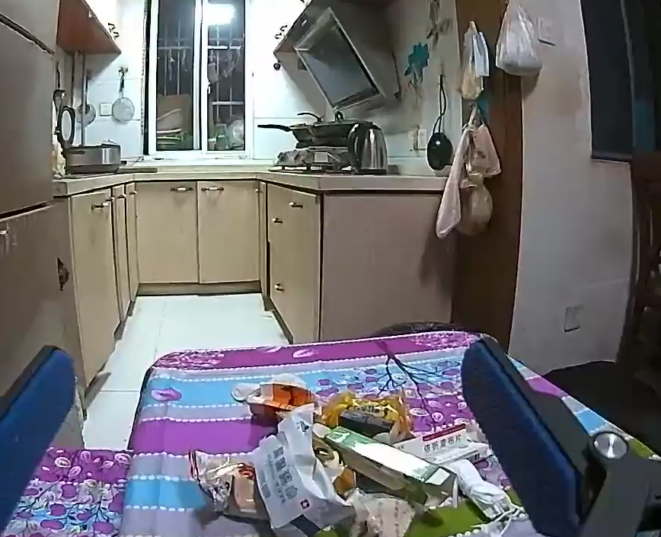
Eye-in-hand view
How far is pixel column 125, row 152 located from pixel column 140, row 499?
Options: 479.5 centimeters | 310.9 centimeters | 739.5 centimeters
310.9 centimeters
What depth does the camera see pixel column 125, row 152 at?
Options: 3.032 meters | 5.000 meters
3.032 meters
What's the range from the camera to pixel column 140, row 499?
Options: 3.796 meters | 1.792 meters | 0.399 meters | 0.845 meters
0.399 meters
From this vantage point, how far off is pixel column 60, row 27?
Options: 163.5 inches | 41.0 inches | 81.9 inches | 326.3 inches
81.9 inches
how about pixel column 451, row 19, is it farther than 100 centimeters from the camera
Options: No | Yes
Yes
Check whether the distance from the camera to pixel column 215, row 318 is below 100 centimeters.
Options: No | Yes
No
